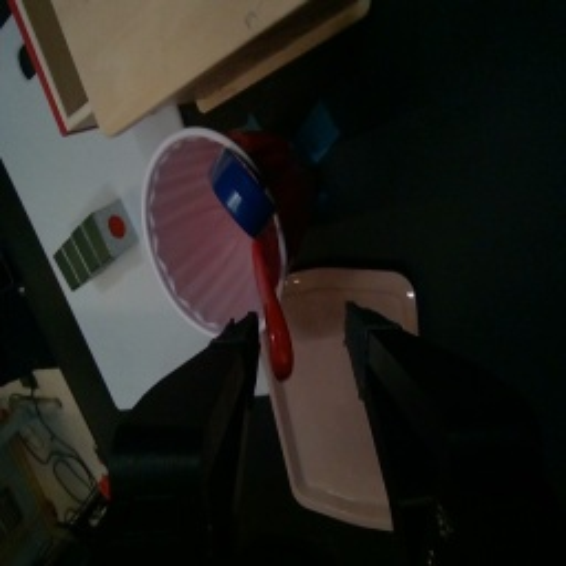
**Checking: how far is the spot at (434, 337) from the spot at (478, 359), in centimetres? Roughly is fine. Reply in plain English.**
A straight line from the spot at (434, 337) to the spot at (478, 359) would be 3 centimetres long.

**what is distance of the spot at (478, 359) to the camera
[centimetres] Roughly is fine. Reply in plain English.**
From where the picture was taken, the spot at (478, 359) is about 26 centimetres away.

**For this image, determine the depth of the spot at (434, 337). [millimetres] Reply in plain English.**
The camera is separated from the spot at (434, 337) by 272 millimetres.

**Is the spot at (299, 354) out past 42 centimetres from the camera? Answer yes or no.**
No

